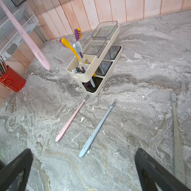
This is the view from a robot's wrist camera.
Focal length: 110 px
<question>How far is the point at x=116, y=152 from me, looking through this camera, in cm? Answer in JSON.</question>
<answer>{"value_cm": 28.5}</answer>
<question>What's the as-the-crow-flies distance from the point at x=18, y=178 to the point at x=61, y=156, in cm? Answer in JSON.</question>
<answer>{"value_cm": 29.7}</answer>
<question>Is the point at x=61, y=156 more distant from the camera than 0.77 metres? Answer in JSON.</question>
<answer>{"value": false}</answer>
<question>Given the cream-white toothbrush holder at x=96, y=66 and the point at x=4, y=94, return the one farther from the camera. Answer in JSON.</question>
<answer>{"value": "point at x=4, y=94"}</answer>
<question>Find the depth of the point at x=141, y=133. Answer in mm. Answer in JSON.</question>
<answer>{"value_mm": 290}</answer>
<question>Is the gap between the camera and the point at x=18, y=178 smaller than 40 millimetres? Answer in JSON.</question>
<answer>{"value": false}</answer>
